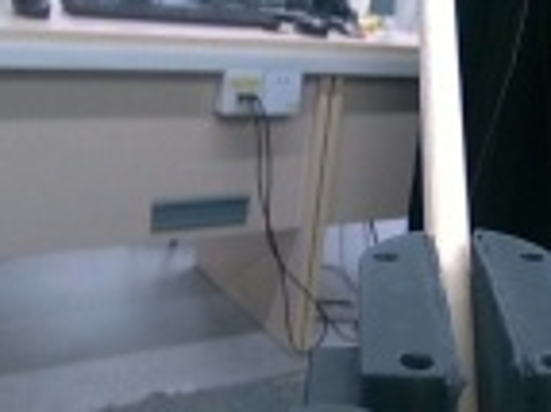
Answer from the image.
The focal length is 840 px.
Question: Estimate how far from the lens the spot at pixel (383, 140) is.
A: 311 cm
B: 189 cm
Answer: B: 189 cm

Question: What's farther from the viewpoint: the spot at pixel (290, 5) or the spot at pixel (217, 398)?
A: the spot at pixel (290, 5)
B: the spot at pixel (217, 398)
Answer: A: the spot at pixel (290, 5)

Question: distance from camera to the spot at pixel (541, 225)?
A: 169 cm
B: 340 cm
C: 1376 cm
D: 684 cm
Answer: A: 169 cm

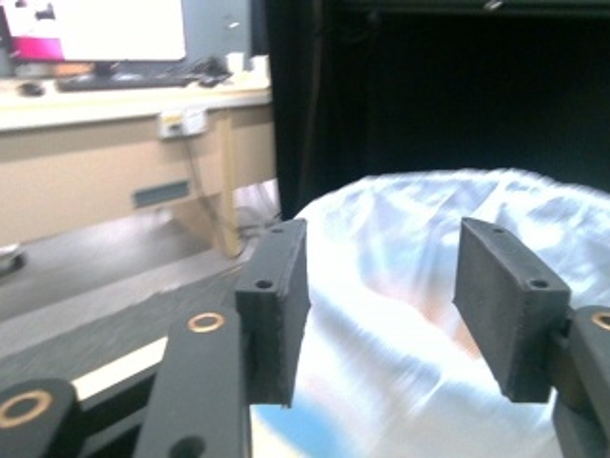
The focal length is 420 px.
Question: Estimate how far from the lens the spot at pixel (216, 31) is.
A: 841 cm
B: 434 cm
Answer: B: 434 cm

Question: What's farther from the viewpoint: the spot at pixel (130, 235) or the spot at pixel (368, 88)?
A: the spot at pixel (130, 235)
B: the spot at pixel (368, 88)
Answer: A: the spot at pixel (130, 235)

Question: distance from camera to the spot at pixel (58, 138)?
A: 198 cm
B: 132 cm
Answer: B: 132 cm

